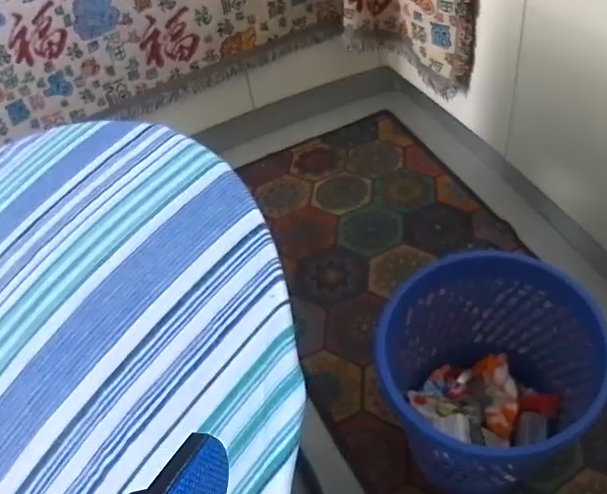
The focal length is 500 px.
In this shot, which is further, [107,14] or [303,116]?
[303,116]

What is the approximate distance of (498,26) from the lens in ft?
2.28

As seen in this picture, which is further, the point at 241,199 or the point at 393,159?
the point at 393,159

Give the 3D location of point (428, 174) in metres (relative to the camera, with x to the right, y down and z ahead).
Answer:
(0.254, -0.152, 0.990)

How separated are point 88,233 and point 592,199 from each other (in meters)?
0.68

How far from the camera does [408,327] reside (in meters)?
0.54

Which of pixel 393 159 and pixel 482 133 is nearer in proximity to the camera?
pixel 482 133

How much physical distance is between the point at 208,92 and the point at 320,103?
10.90 inches

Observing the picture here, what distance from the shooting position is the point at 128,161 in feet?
1.29

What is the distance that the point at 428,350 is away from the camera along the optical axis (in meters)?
0.59

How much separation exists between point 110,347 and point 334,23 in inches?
36.26

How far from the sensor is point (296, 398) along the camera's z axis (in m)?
0.22

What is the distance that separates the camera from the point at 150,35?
84.7cm

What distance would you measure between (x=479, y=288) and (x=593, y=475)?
0.33m

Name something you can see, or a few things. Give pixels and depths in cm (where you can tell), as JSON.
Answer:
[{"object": "blue striped cloth", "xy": [34, 367], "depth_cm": 26.0}, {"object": "blue mesh wastebasket", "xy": [494, 367]}]

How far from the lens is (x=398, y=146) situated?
106.9cm

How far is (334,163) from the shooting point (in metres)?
1.06

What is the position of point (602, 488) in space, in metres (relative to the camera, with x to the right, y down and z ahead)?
(0.395, 0.333, 0.524)
